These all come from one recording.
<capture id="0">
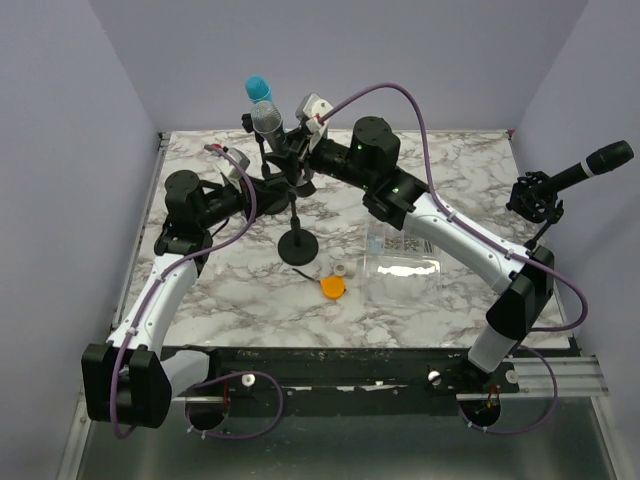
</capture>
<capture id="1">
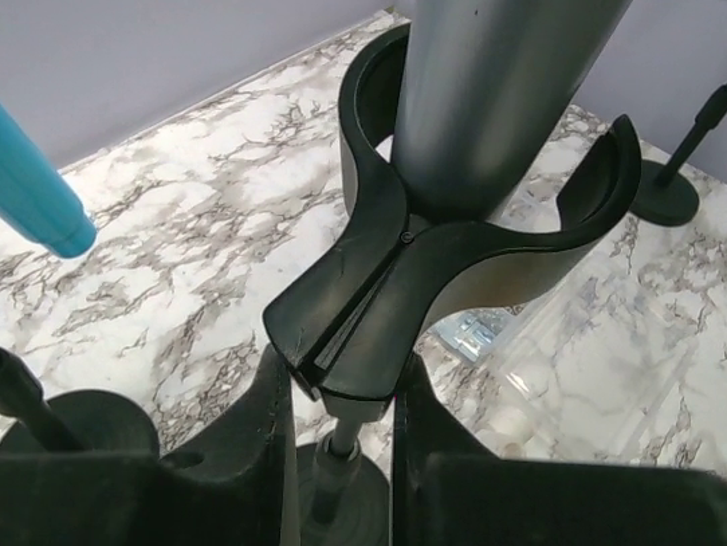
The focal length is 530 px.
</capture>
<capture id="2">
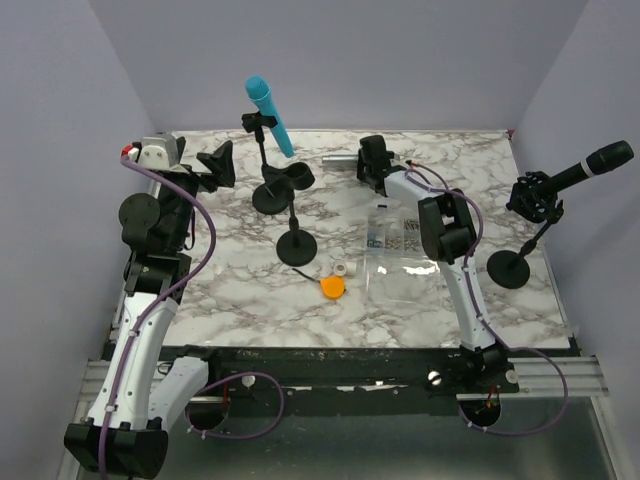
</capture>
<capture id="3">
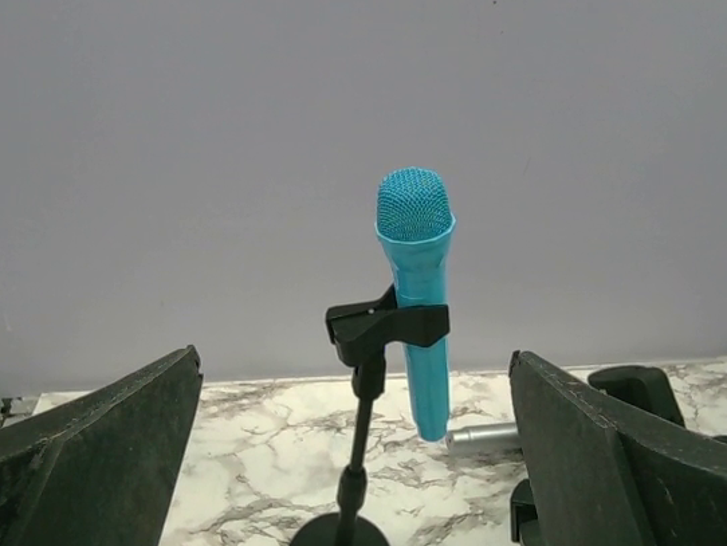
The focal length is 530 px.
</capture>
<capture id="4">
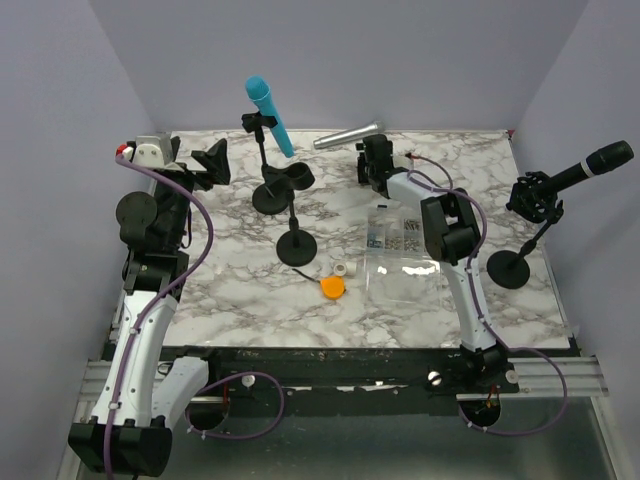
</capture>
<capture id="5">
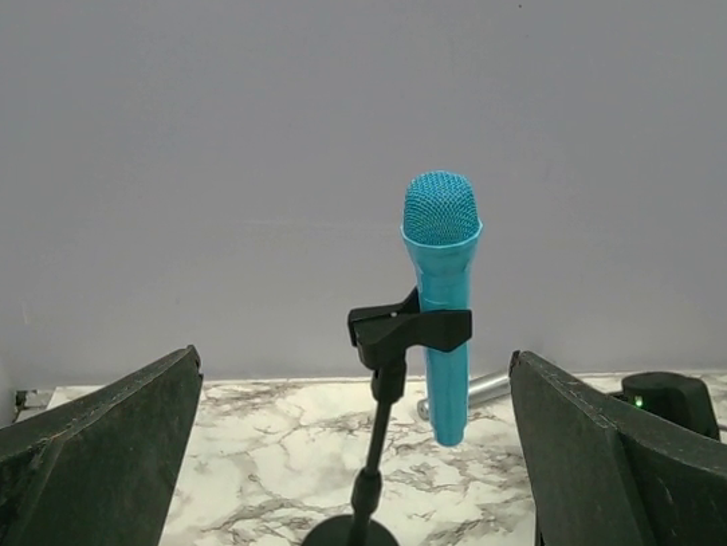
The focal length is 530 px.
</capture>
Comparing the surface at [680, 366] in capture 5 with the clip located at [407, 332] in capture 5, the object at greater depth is the surface at [680, 366] in capture 5.
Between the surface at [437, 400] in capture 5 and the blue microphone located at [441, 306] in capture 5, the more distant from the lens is the surface at [437, 400] in capture 5.
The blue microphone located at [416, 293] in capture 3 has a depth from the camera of 34 cm.
